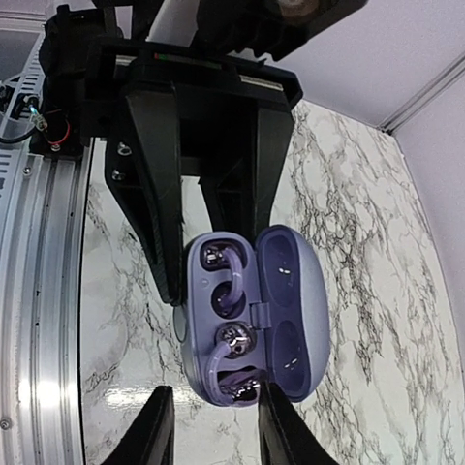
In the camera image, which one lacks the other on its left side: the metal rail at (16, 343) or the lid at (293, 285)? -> the metal rail
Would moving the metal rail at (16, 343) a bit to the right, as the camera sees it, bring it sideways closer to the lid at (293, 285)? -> yes
